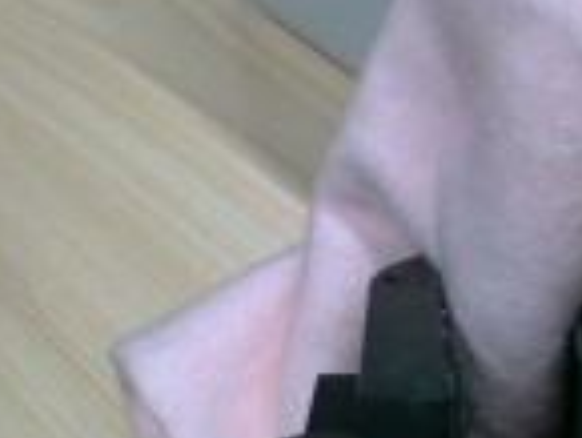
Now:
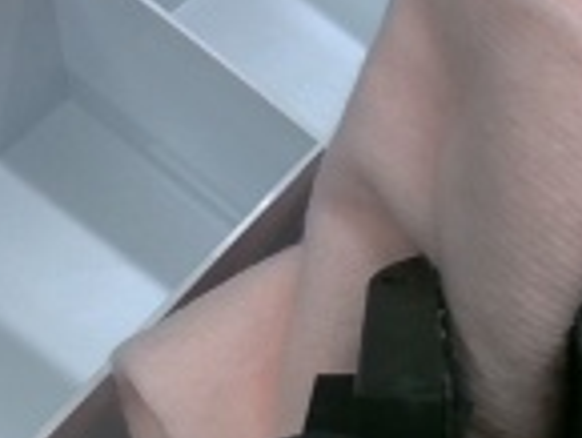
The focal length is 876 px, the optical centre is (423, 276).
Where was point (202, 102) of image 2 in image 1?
out of view
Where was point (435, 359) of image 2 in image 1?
on the gripper
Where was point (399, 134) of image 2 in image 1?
moved
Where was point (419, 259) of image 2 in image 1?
moved
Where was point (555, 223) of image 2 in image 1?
moved
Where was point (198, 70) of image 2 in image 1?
out of view
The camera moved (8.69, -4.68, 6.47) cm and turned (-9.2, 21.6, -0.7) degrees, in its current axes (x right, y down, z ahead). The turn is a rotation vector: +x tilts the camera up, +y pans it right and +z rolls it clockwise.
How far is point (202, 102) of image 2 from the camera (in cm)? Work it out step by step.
Match in image 1: out of view, so can't triangulate
Depth ~ 15.7 cm
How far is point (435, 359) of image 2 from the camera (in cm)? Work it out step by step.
Match in image 1: it moves with the camera, so can't triangulate
Depth ~ 7.7 cm
